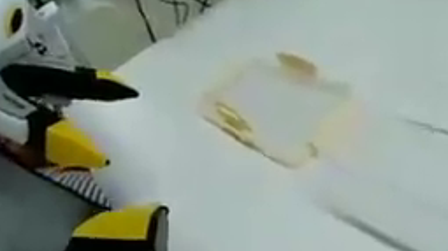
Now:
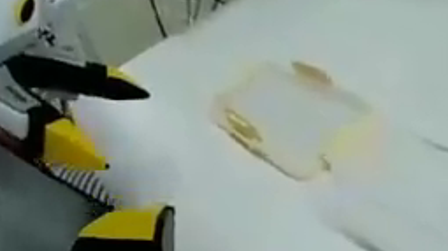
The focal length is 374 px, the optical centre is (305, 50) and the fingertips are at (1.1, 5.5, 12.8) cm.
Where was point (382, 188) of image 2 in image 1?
[371, 170]
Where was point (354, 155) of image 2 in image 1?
[342, 140]
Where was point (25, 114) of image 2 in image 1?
[24, 120]
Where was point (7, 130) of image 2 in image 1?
[8, 137]
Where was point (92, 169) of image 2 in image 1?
[90, 167]
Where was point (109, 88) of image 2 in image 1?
[101, 90]
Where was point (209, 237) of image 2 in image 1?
[203, 228]
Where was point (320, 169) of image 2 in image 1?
[309, 155]
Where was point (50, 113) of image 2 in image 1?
[48, 116]
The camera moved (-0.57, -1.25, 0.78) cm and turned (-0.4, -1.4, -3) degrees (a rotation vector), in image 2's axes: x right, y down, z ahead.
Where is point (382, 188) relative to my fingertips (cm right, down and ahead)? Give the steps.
Match in image 1: (371, 170)
Lens distortion: too large to triangulate
Depth ≈ 27.4 cm
Right of the camera ≈ 6.0 cm
Down from the camera ≈ 10.9 cm
Offset = (right, down, depth) - fingertips = (6.0, 10.9, 27.4) - (1.1, 5.5, 12.8) = (4.9, 5.4, 14.6) cm
Between the fingers? no
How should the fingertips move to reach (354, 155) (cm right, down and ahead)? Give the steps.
Match in image 1: (342, 140)
Lens distortion: too large to triangulate
Depth ≈ 31.4 cm
Right of the camera ≈ 4.3 cm
Down from the camera ≈ 9.2 cm
Offset = (right, down, depth) - fingertips = (4.3, 9.2, 31.4) - (1.1, 5.5, 12.8) = (3.2, 3.7, 18.6) cm
Between the fingers? no
